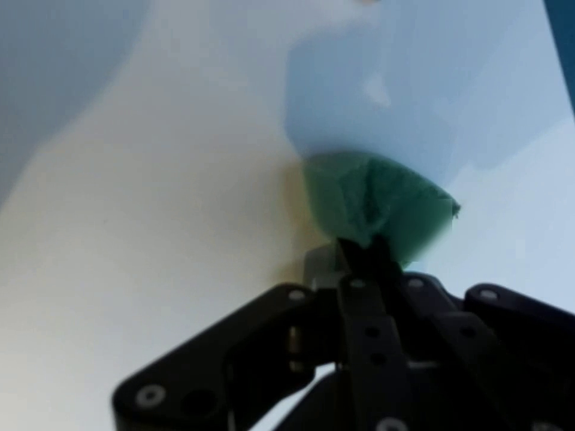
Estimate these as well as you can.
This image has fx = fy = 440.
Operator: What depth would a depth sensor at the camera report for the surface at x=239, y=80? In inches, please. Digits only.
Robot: 6.1
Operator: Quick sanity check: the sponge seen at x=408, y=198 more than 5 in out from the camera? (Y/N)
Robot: Y
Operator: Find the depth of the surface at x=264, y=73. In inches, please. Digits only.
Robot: 6.1
